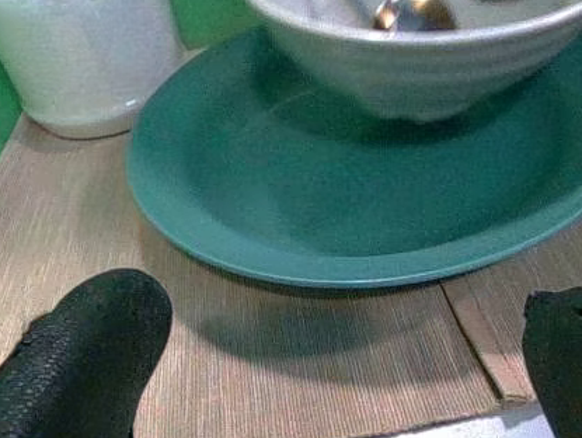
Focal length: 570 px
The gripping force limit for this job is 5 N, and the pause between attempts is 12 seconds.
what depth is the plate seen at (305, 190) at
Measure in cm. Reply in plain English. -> Somewhere near 27.0 cm.
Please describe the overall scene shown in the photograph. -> A large green oval plate and a pale bowl containing a shiny metal utensil appear above a ribbed tan surface. A white container stands at the upper left against a green background. Two dark gripper fingers are visible at the lower edges of the view.
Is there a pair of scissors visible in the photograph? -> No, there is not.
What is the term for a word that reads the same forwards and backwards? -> A palindrome
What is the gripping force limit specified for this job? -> The gripping force limit is 5 N.
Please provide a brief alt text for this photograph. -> Tableware on a ribbed tan surface
